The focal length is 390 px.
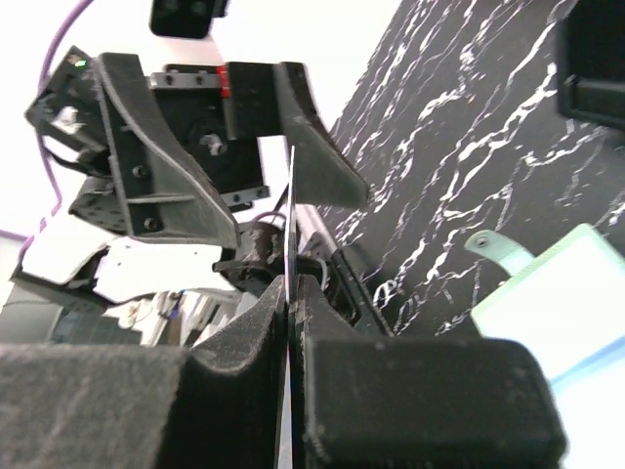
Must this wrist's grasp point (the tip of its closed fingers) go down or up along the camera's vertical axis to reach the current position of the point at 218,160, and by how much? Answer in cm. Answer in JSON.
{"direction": "up", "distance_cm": 6.9}

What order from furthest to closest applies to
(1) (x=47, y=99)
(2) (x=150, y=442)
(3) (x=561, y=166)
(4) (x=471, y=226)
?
(4) (x=471, y=226) → (3) (x=561, y=166) → (1) (x=47, y=99) → (2) (x=150, y=442)

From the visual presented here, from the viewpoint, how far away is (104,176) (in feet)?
1.04

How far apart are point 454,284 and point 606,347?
12.9 centimetres

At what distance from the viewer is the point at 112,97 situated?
0.626 ft

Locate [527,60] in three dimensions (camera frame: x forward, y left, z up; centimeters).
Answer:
(34.6, -19.5, 16.2)

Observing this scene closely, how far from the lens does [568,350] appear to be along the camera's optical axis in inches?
9.09

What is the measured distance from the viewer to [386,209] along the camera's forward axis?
46.4 centimetres

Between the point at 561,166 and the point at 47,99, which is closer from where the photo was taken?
the point at 47,99

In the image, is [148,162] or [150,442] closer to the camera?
[150,442]

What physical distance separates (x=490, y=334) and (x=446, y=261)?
0.09 m

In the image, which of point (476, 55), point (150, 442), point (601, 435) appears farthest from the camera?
point (476, 55)

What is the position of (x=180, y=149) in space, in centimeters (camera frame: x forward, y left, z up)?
(19.3, 6.7, 4.4)

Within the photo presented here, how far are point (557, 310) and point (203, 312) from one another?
34.91 inches

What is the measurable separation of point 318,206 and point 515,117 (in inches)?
13.78

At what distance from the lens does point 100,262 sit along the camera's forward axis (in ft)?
1.59

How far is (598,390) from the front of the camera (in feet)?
0.69

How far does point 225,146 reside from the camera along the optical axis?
259 mm

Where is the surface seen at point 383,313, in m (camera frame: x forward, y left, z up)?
(0.404, -0.074, -0.079)

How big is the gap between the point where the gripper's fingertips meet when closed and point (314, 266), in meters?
0.35

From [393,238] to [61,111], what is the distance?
0.33 metres

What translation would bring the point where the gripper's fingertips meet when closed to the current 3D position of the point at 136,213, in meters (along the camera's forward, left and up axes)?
(0.062, 0.090, 0.030)

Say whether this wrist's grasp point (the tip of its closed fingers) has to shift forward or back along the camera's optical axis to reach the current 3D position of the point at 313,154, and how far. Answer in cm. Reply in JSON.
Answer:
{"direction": "forward", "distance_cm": 10.8}

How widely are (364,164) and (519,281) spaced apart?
1.031ft

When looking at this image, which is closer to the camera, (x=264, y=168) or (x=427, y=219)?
(x=264, y=168)

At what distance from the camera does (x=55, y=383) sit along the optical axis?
3.1 centimetres

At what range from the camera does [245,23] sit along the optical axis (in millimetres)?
611
